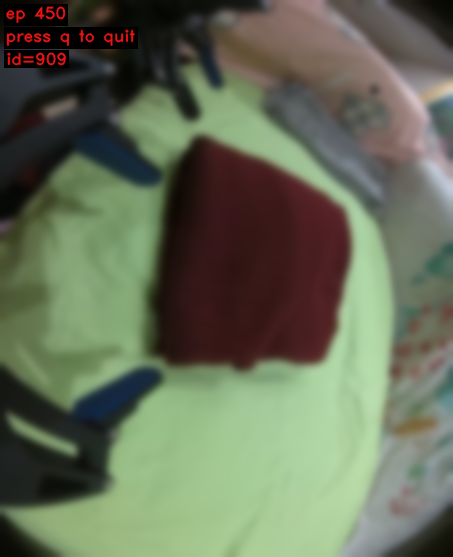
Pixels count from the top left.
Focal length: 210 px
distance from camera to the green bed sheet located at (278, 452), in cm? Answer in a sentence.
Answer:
I'd estimate 18.6 cm.
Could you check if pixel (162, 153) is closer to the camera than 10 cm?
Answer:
No.
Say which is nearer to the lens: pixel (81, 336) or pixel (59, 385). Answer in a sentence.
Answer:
Pixel (59, 385) is the nearer one.
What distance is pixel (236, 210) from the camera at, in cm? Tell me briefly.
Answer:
Around 18.9 cm.
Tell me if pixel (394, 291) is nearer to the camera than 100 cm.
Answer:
Yes.
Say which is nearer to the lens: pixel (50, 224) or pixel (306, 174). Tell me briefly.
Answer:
Pixel (50, 224).
